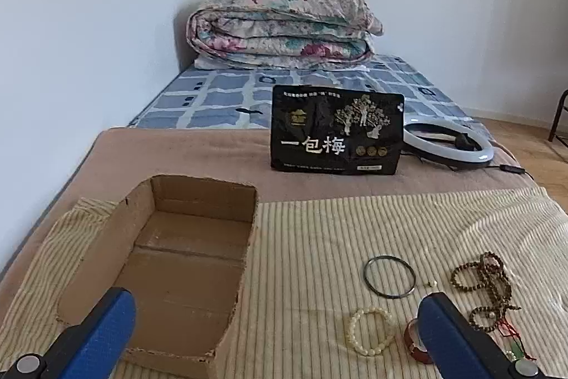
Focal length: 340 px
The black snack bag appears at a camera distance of 58.5 centimetres.
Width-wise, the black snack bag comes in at 15.0 centimetres.
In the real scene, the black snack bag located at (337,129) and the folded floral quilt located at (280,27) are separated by 79.7 centimetres, point to point.
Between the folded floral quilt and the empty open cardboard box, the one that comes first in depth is the empty open cardboard box.
